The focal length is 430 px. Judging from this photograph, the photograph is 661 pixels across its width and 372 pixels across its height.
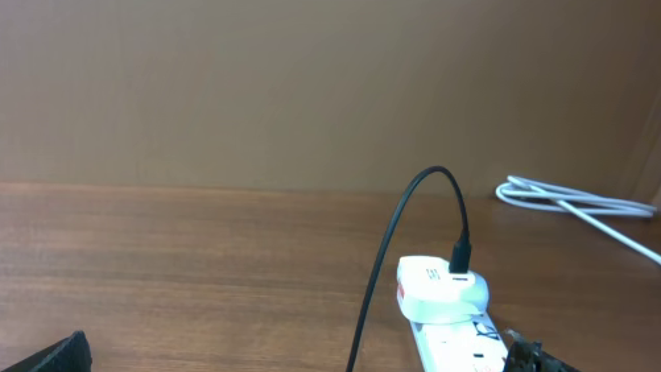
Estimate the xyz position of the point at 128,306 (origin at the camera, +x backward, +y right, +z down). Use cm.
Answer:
(-37.5, -18.5, 11.1)

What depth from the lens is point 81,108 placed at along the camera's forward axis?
22.55 inches

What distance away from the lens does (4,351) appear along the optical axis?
313mm

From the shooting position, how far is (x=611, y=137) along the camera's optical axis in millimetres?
651

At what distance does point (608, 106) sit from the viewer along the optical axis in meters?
0.631

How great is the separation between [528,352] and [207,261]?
1.329 ft

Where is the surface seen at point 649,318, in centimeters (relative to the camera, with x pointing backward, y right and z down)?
(-42.5, 30.4, 12.7)

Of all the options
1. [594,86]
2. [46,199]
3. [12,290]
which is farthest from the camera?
[594,86]

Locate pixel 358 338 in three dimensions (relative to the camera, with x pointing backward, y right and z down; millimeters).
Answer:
(-351, 22, 126)

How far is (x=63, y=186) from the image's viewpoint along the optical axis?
59.8 cm

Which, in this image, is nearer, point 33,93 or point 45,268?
point 45,268

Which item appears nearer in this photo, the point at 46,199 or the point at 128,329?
the point at 128,329

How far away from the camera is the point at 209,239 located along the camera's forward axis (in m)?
0.495

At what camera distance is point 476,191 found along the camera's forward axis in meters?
0.672

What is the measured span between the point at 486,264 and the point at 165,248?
0.362 m

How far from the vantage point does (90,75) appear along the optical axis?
55.7 centimetres

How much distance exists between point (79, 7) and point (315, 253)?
428 mm

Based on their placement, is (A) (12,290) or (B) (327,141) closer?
(A) (12,290)

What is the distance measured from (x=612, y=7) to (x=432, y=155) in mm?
285

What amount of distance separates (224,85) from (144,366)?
0.381 metres

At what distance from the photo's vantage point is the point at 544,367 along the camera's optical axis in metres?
0.082

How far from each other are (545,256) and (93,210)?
0.568 m

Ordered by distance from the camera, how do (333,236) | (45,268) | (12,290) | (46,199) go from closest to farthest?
(12,290) < (45,268) < (333,236) < (46,199)
